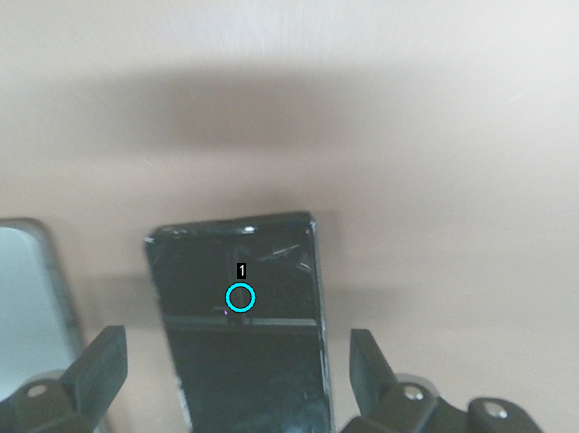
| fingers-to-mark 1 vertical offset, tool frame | up 2 centimetres |
